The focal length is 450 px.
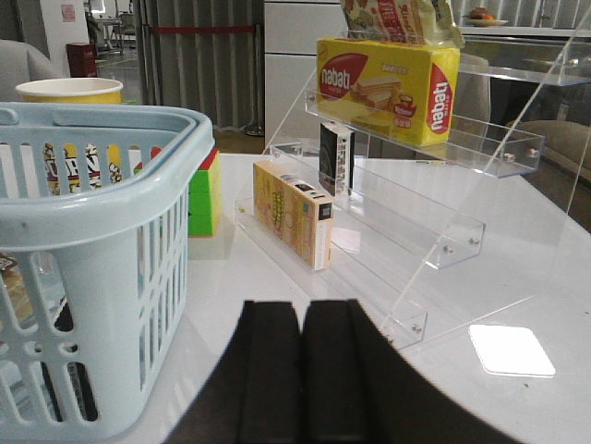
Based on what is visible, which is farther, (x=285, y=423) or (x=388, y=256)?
(x=388, y=256)

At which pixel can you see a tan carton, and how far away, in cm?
(294, 215), 51.3 cm

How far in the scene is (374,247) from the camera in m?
0.564

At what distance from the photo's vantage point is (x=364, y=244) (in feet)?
1.874

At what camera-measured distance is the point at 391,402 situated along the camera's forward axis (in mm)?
73

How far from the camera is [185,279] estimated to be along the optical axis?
0.412m

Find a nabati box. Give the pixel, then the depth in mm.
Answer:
(388, 83), 469 mm

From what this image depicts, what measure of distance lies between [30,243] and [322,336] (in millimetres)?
159

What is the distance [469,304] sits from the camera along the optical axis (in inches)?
18.12

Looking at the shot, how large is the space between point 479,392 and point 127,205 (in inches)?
11.69

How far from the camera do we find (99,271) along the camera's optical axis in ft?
0.767

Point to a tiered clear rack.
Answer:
[425,185]

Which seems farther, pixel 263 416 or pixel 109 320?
pixel 109 320

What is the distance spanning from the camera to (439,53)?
417 mm

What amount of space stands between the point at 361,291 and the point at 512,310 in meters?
0.148

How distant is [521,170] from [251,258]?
296mm

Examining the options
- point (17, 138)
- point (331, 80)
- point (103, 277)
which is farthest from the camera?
point (331, 80)

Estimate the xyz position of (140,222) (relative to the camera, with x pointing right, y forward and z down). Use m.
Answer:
(-0.075, 0.225, 0.006)

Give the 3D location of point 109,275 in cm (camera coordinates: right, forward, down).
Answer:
(-9.6, 24.0, 3.3)

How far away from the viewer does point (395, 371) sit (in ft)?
0.267
